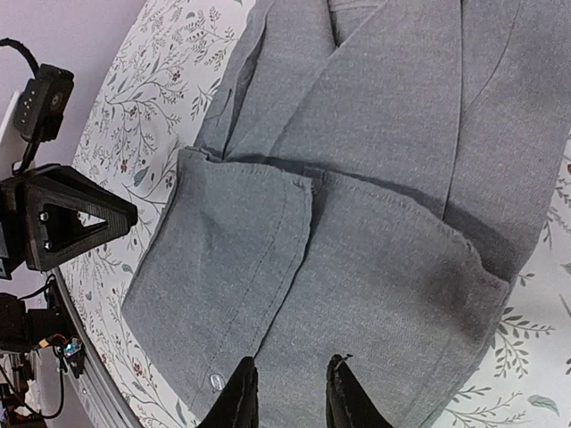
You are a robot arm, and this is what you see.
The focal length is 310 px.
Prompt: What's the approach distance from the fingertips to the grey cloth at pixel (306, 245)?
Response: 7.3 cm.

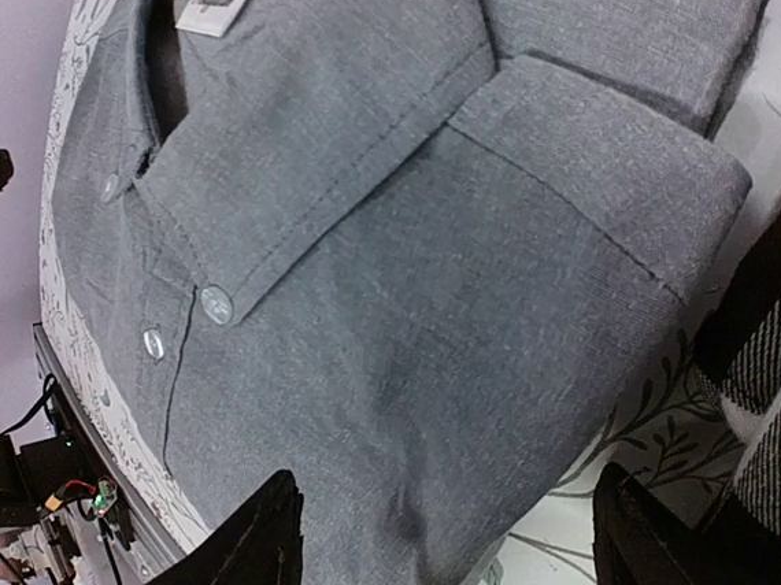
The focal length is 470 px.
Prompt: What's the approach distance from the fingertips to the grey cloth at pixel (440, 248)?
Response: 2.1 cm.

